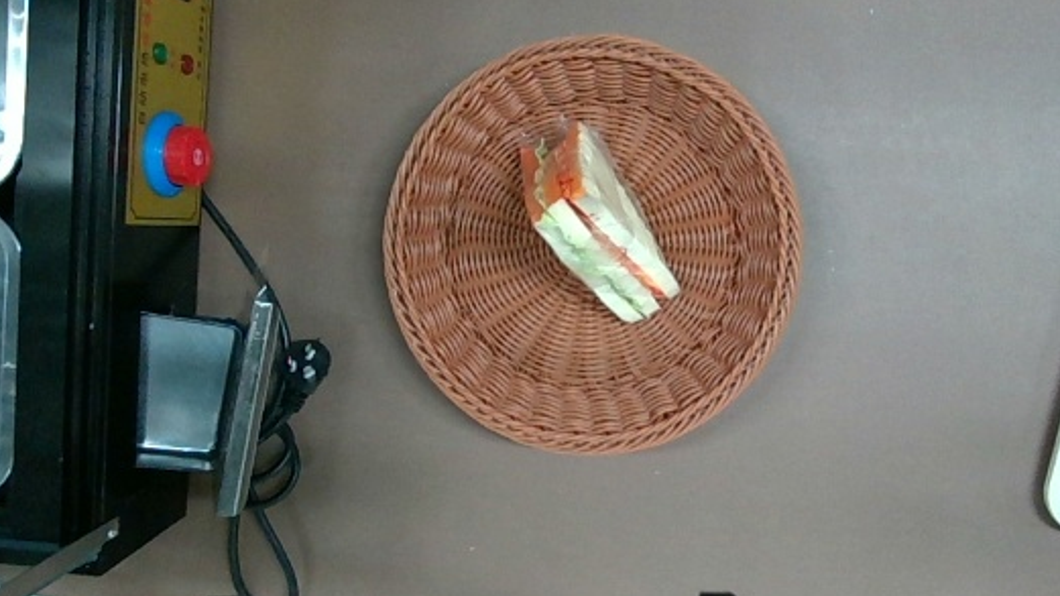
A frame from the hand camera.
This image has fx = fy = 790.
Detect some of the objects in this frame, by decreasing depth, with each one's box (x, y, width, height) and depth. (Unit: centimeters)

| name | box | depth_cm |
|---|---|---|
| brown wicker basket | [385, 37, 417, 417] | 59.0 |
| wrapped sandwich | [521, 122, 159, 199] | 46.7 |

